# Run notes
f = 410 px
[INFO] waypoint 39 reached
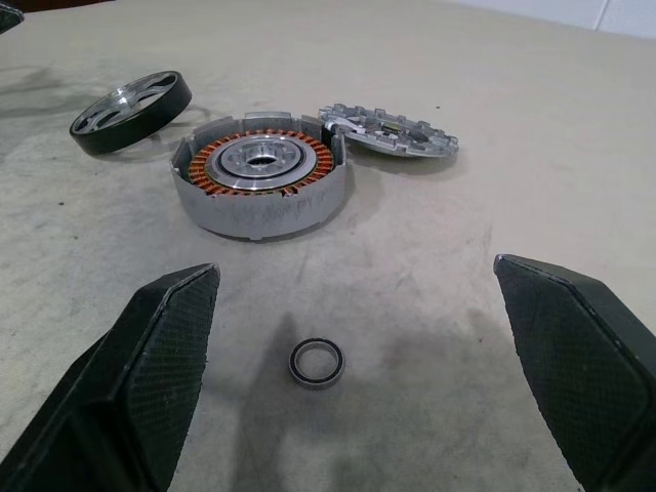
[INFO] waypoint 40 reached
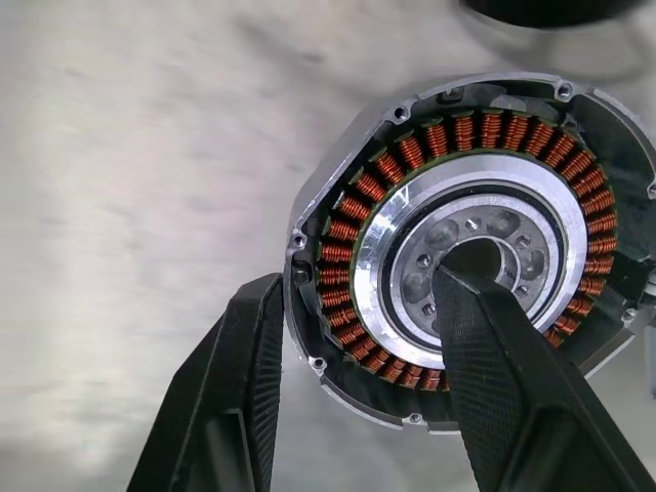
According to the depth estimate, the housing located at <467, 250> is 11 cm from the camera.
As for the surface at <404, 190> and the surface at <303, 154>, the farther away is the surface at <303, 154>.
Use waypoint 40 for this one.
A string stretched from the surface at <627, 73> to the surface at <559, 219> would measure 6 cm.
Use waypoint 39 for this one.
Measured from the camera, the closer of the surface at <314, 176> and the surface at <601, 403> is the surface at <601, 403>.
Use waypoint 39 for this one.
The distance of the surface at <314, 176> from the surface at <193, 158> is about 7 cm.
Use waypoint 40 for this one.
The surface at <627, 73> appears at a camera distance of 12 cm.
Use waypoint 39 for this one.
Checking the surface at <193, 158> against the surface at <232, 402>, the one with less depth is the surface at <232, 402>.
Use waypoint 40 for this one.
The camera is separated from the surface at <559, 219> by 10 cm.
